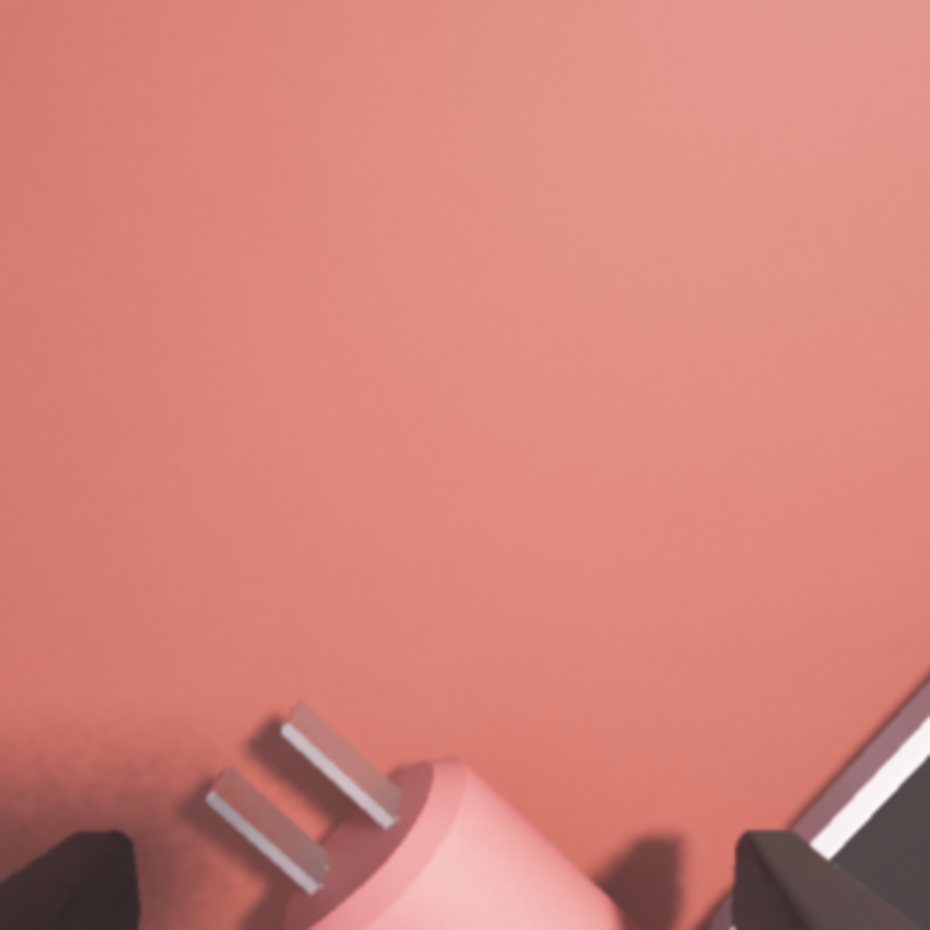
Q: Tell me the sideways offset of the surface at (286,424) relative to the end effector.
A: left by 1.8 centimetres
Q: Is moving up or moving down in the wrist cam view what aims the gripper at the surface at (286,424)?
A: up
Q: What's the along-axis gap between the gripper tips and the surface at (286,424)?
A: 1.9 centimetres
